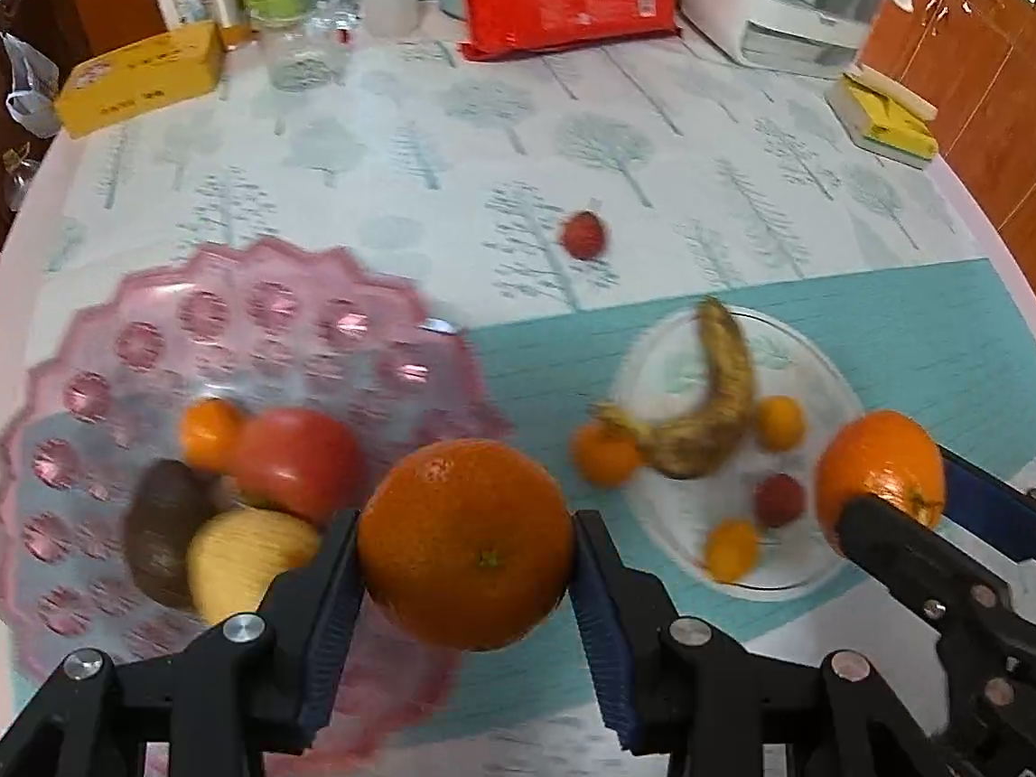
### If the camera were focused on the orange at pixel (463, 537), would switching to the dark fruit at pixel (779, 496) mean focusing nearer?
no

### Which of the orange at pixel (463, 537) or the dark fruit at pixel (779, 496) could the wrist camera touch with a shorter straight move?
the orange

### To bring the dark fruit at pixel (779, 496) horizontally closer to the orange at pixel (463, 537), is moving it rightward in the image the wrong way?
yes

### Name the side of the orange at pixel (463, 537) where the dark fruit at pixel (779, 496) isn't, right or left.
left

